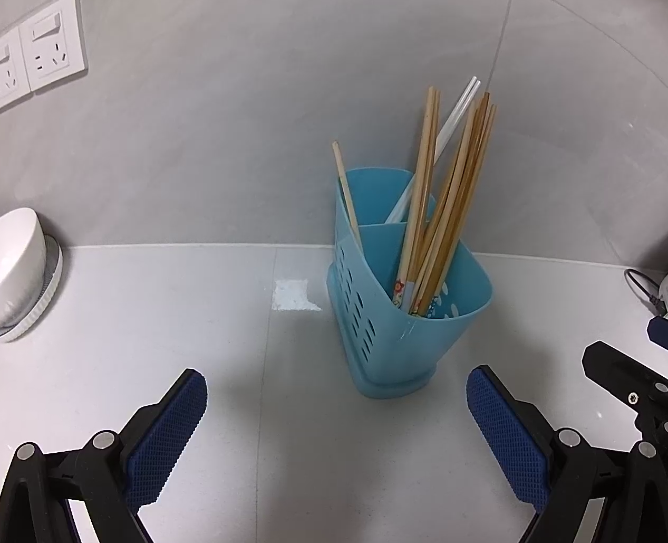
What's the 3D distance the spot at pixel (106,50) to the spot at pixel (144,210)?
about 198 mm
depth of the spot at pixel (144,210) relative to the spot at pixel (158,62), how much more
about 123 mm
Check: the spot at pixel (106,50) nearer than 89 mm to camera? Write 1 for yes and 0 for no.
0
